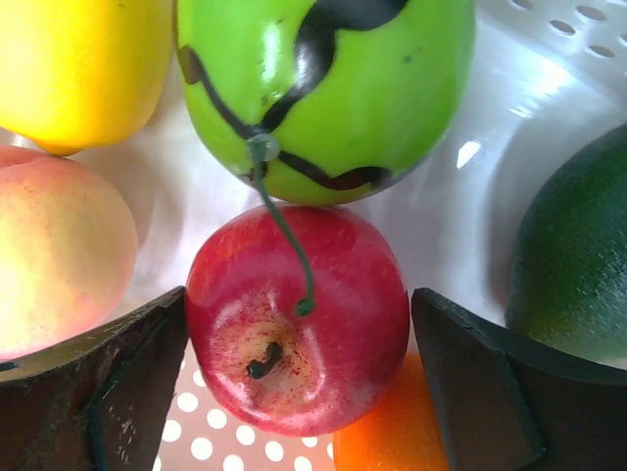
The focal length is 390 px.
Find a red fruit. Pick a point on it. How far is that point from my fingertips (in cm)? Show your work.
Where the fingertips would meet: pixel (303, 291), depth ~ 14.9 cm
Red fruit: pixel (343, 350), depth ~ 10.9 cm
Ahead = object depth - fingertip depth = 10.9 - 14.9 = -4.0 cm
Right of the fingertips ~ 1.2 cm
Down from the fingertips ~ 1.2 cm
Distance = sqrt(ahead**2 + right**2 + down**2) = sqrt((-4.0)**2 + 1.2**2 + 1.2**2) = 4.3 cm
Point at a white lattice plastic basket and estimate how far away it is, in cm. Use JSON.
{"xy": [547, 88], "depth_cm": 14.1}
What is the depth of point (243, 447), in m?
0.175
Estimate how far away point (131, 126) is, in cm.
13.8
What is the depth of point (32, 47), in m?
0.106
